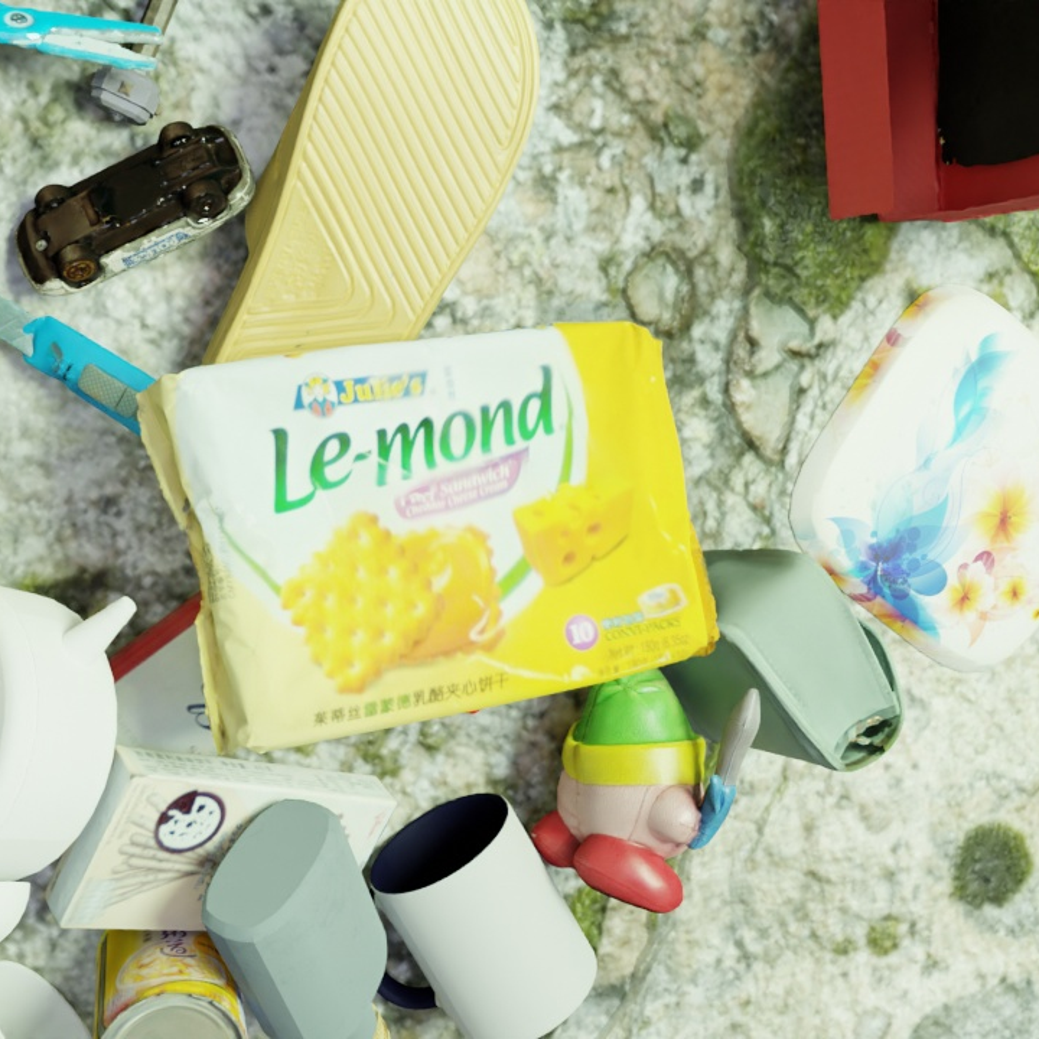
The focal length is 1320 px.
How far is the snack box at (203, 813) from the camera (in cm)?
61.1
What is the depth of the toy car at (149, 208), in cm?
59.8
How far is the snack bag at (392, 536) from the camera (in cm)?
57.8
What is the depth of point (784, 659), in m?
0.63
